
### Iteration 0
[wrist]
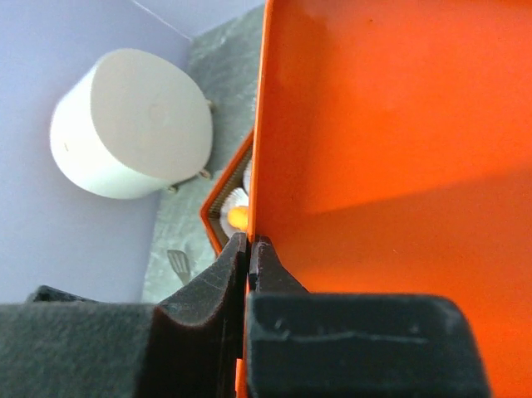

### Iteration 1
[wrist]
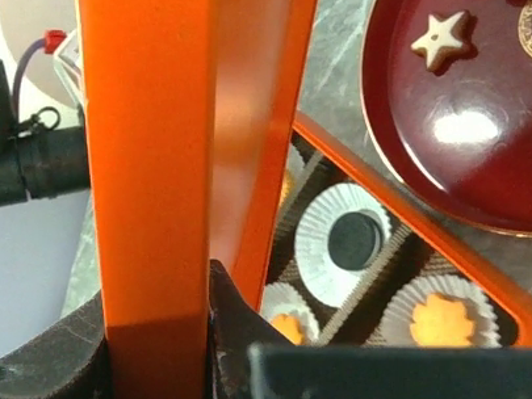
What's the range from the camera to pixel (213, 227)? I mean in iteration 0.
601 mm
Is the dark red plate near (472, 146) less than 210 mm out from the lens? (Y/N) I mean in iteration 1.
N
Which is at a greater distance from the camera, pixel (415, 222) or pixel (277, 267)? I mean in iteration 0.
pixel (415, 222)
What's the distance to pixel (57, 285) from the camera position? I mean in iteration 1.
854 mm
